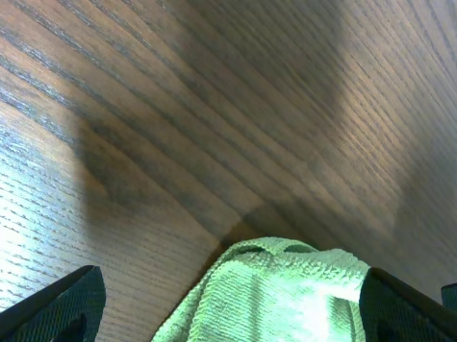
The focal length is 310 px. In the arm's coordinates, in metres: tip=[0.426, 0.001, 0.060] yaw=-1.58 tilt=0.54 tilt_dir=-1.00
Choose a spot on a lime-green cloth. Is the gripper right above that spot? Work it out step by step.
Lime-green cloth: pixel (275, 296)
Going straight down, the gripper lands at: (164, 218)
Error right in the image ≈ 0.059 m
Error up in the image ≈ -0.050 m
Image right, in the arm's axes = (cos(yaw), sin(yaw)) = (cos(-1.58), sin(-1.58)) = (-0.009, -1.000)
Image up, in the arm's axes = (-sin(yaw), cos(yaw)) = (1.000, -0.009)
Move = error right · image right + error up · image up = 0.059 · (-0.009, -1.000) + (-0.050) · (1.000, -0.009) = (-0.051, -0.059) m
Goal = tip + move = (0.426, 0.001) + (-0.051, -0.059) = (0.375, -0.058) m
Distance to move = √((-0.051)² + (-0.059)²) = 0.078 m
Lined up (within 0.02 m)? 0.078 ≥ 0.02, so no
